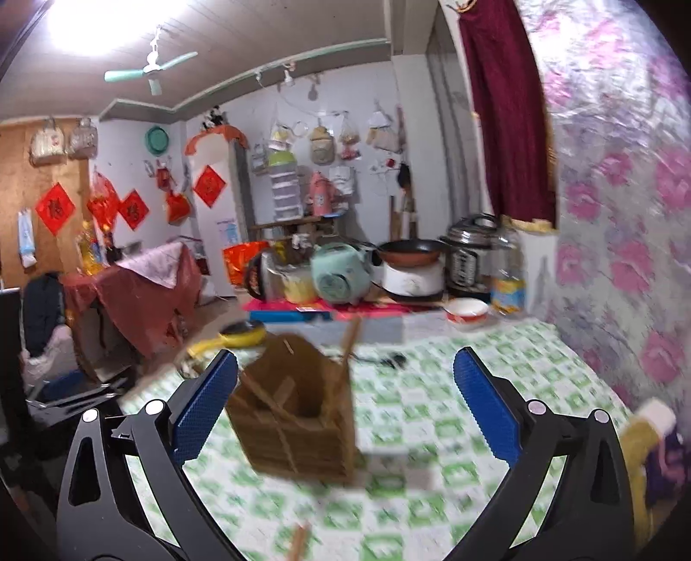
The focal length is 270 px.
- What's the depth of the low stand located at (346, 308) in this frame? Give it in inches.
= 38.5
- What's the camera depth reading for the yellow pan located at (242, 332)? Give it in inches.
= 29.5
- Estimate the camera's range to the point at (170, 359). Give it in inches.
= 60.6
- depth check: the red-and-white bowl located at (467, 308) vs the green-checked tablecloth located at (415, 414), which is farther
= red-and-white bowl
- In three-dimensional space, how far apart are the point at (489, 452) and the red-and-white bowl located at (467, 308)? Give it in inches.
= 18.2
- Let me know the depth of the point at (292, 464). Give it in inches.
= 10.3
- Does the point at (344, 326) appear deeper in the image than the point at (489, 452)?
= yep
